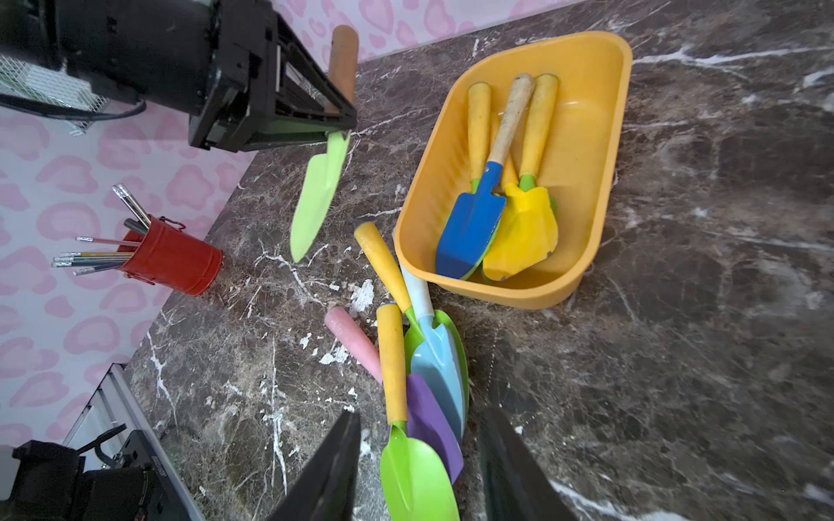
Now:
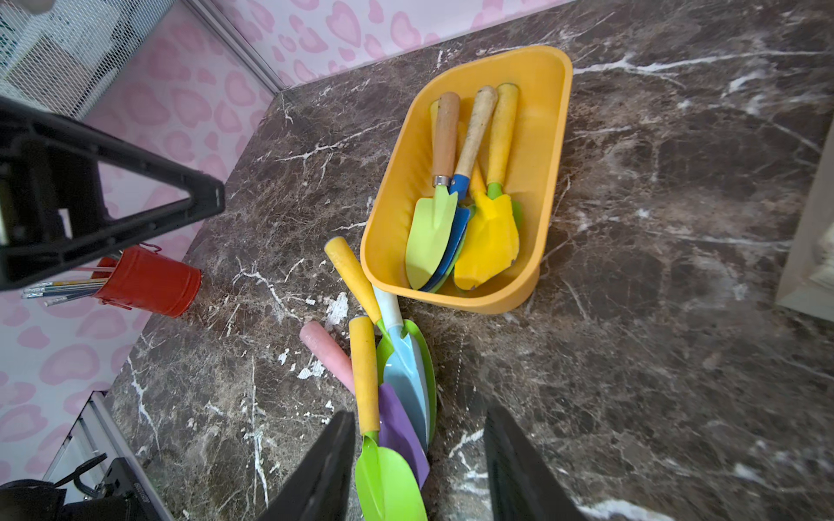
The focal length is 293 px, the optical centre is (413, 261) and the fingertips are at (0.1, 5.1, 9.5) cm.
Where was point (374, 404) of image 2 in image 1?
[402, 394]
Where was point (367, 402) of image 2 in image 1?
[396, 391]
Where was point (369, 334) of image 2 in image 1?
[397, 323]
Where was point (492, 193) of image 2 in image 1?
[525, 185]
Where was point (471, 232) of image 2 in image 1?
[503, 224]
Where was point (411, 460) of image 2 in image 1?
[442, 453]
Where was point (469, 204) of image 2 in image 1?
[504, 195]
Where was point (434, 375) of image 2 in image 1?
[467, 369]
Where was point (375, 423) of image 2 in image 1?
[403, 413]
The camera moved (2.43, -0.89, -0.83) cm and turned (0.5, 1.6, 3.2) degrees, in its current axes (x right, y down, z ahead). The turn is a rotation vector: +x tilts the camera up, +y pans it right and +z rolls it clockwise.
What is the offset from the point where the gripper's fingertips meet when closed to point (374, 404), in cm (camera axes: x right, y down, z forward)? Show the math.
In image 1: (402, 394)
Lens distortion: small
With the camera's turn undone = (402, 394) rotated by (-0.5, -1.6, -3.2) degrees = (401, 398)
Parallax in x = 401 - 374 = 27 px
Pixels from centre = 401 - 413 = -12 px
Depth = (focal length * move right - pixels from centre * move ahead) / parallax = (293 * 2.43 - (-12) * (-0.83)) / 27 = (711.99 - 9.96) / 27 = 702.03 / 27 = 26.0 cm
Right of the camera ~ -3.4 cm
Down from the camera ~ 11.9 cm
Offset = (right, down, depth) - fingertips = (-3.4, 11.9, 26.0) - (0.1, 5.1, 9.5) = (-3.5, 6.8, 16.5) cm
Would the fingertips close on that exact spot? no
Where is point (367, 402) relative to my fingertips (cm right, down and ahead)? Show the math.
In image 1: (396, 391)
Lens distortion: small
With the camera's turn undone = (396, 391) rotated by (-0.5, -1.6, -3.2) degrees = (395, 395)
Parallax in x = 395 - 367 = 28 px
Pixels from centre = 395 - 413 = -18 px
Depth = (focal length * move right - pixels from centre * move ahead) / parallax = (293 * 2.43 - (-18) * (-0.83)) / 28 = (711.99 - 14.94) / 28 = 697.05 / 28 = 24.9 cm
Right of the camera ~ -3.9 cm
Down from the camera ~ 11.2 cm
Offset = (right, down, depth) - fingertips = (-3.9, 11.2, 24.9) - (0.1, 5.1, 9.5) = (-4.0, 6.1, 15.4) cm
Would the fingertips close on that exact spot? no
